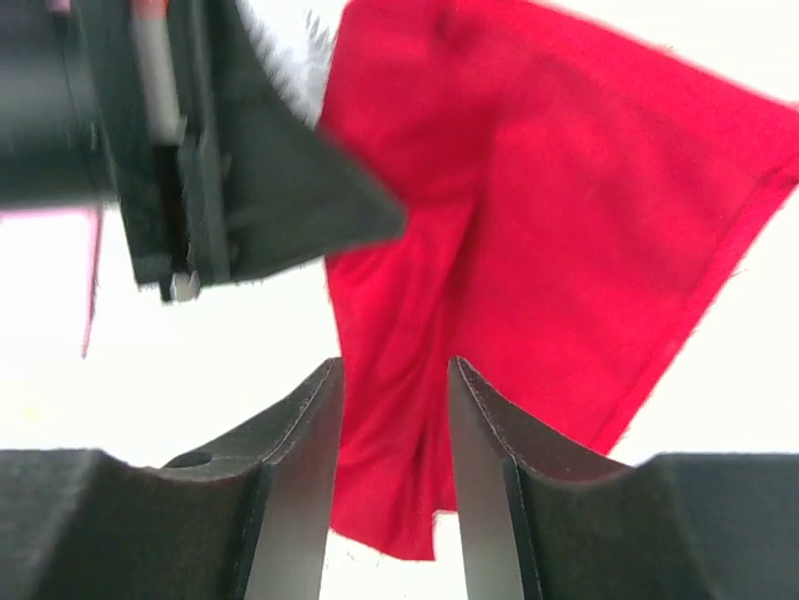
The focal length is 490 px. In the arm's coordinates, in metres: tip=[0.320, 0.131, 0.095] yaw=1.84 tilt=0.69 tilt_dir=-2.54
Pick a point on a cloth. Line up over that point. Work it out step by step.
Cloth: pixel (587, 181)
Spot straight below the gripper: (441, 311)
Offset right in the image ≈ 0.058 m
Offset up in the image ≈ 0.057 m
Image right, in the arm's axes = (cos(yaw), sin(yaw)) = (cos(1.84), sin(1.84)) = (-0.266, 0.964)
Image up, in the arm's axes = (-sin(yaw), cos(yaw)) = (-0.964, -0.266)
Move = offset right × image right + offset up × image up = 0.058 × (-0.266, 0.964) + 0.057 × (-0.964, -0.266) = (-0.070, 0.041) m
Target = tip + move = (0.320, 0.131) + (-0.070, 0.041) = (0.250, 0.172) m
Length of the move = √((-0.070)² + 0.041²) = 0.081 m
Lined up before the move (within 0.02 m)? 0.081 ≥ 0.02, so no
